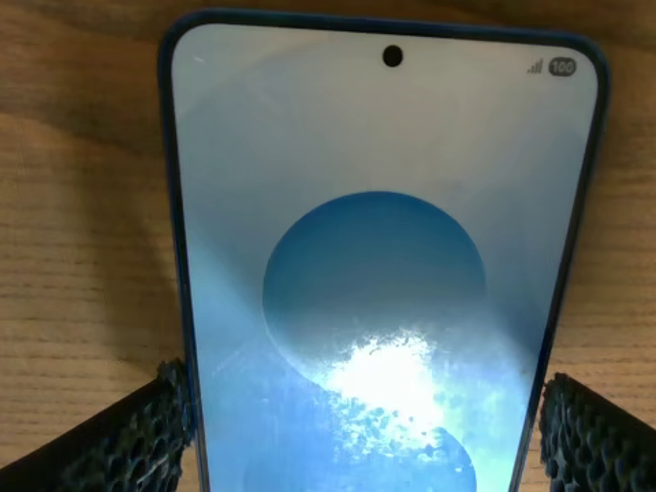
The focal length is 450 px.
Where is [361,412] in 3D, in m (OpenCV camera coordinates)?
(0.008, 0.037, 0.099)

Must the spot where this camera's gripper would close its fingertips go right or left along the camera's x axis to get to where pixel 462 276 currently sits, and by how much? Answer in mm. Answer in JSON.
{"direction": "right", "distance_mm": 19}

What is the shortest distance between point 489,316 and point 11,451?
11.7 centimetres

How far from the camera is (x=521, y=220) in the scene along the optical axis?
0.084 meters

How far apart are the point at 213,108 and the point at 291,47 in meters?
0.017

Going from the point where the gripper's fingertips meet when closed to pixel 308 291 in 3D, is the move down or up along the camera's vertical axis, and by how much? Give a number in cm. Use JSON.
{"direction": "up", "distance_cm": 2.5}

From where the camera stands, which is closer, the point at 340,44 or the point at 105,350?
the point at 340,44

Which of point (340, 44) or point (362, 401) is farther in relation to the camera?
point (362, 401)

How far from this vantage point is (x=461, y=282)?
0.291ft

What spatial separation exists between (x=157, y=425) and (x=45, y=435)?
0.041m

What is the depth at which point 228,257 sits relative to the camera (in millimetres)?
89

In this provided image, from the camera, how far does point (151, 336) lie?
0.330 feet

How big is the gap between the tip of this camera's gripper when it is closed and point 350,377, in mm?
6

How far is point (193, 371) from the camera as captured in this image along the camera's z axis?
98 mm

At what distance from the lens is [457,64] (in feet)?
0.247

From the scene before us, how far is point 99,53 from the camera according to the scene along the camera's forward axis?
8.1 centimetres

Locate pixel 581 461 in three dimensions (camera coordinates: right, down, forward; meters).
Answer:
(0.047, 0.040, 0.078)

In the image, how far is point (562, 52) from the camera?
0.242 feet

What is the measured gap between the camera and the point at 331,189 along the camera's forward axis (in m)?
0.084

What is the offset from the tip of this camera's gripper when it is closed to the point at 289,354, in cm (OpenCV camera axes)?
(-1.6, -1.1, 0.1)

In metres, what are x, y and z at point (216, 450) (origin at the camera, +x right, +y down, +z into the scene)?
(-0.025, 0.047, 0.105)

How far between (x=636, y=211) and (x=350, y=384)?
0.071m

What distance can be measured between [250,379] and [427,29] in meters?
0.078

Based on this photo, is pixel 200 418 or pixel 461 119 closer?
pixel 461 119
